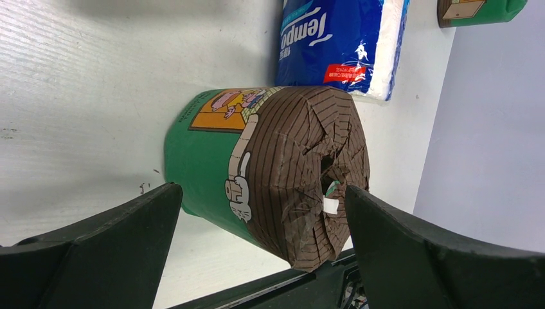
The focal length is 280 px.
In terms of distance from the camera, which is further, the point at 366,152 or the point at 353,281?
the point at 353,281

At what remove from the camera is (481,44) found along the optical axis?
0.706 m

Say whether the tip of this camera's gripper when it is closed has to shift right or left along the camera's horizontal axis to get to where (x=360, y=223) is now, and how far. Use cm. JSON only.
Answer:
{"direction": "right", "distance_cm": 4.4}

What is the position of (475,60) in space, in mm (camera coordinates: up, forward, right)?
(251, 711, 531)

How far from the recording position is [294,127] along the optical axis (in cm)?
14.3

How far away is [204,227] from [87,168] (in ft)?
0.365

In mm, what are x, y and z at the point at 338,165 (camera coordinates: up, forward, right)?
(-5, 184, 45)

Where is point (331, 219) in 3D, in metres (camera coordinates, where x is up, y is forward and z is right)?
(-0.038, 0.174, 0.038)

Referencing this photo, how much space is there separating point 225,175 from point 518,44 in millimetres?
843

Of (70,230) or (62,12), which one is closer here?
(70,230)

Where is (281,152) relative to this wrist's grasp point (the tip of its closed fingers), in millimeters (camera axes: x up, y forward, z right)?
(20, -10, 10)

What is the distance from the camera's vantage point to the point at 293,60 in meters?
0.237

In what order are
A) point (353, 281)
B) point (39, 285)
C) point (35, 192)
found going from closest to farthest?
1. point (39, 285)
2. point (35, 192)
3. point (353, 281)

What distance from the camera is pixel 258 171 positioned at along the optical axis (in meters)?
0.143

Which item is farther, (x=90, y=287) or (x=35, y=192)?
(x=35, y=192)

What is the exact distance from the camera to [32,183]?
0.159 metres

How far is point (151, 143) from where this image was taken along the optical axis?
0.205 meters

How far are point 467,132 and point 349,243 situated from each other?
0.482 metres

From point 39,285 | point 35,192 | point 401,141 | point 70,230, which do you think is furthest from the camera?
point 401,141

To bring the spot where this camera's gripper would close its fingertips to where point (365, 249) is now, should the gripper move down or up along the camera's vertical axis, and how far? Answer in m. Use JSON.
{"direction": "down", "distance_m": 0.021}

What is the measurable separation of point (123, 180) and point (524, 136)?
0.829 m

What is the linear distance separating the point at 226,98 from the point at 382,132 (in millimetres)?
390

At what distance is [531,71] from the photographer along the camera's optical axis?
0.640 meters

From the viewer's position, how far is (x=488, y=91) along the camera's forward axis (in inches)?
27.12

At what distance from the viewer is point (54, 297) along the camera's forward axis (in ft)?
0.215

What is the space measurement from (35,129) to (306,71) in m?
0.186

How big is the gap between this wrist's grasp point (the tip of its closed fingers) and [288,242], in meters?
0.032
